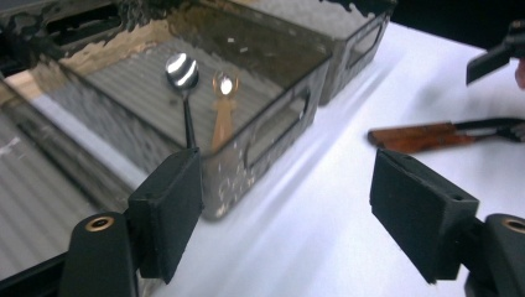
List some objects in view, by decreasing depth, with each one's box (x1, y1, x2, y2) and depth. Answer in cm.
gray plastic basket: [7, 1, 331, 219], 32.2 cm
wooden handled utensil: [368, 118, 525, 153], 26.1 cm
gray plastic basket: [206, 0, 396, 105], 25.3 cm
gray plastic basket: [0, 80, 131, 281], 20.7 cm

